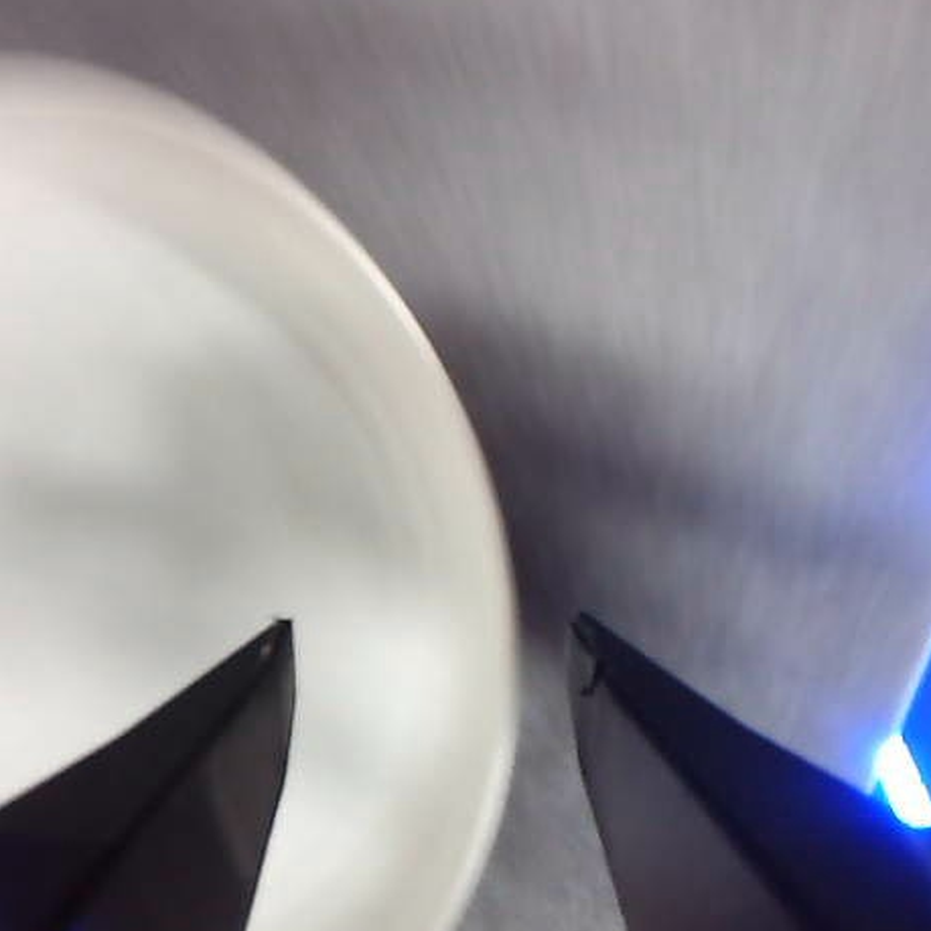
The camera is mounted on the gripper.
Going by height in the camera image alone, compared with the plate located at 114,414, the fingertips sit lower.
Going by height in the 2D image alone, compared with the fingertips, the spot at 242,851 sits lower.
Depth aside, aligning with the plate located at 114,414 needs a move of 6.5 centimetres left and 1.5 centimetres up.
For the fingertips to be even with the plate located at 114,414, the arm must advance 6.4 centimetres.
